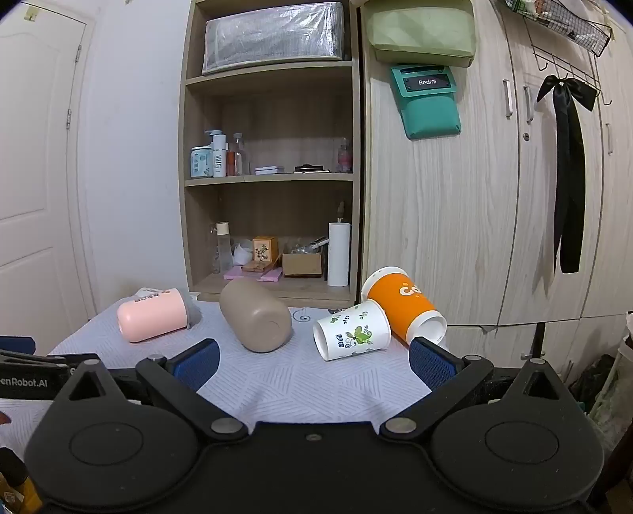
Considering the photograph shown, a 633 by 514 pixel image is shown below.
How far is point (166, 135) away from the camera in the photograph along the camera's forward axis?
40.51 inches

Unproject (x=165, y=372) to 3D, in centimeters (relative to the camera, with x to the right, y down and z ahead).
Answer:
(-4.3, 2.9, 7.6)

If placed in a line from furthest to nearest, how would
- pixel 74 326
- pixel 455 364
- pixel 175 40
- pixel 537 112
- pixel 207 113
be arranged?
pixel 74 326 → pixel 175 40 → pixel 207 113 → pixel 537 112 → pixel 455 364

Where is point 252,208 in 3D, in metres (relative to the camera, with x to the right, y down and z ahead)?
(-0.212, -0.232, 1.012)

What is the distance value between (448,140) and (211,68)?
63.7 cm

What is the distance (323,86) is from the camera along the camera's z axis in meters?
0.76

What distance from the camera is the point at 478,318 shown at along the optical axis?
2.257 feet

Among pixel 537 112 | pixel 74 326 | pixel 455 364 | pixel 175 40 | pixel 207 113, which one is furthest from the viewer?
pixel 74 326

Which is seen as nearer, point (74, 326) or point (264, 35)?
point (264, 35)

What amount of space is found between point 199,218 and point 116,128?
0.78 meters

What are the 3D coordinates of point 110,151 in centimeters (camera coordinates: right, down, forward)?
(-94.6, -57.4, 105.4)

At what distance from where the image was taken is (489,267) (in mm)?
643

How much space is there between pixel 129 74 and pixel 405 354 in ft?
4.99

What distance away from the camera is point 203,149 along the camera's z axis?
71.8 cm

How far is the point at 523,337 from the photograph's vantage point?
695mm

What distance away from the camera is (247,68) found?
0.62 metres

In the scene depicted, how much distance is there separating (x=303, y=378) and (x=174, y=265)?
1.08 meters

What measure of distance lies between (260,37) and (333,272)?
2.254 feet

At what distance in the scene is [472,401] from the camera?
67 mm

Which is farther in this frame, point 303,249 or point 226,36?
point 303,249

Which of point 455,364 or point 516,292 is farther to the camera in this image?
point 516,292

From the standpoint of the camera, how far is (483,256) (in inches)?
25.08

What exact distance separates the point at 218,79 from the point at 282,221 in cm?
52.9
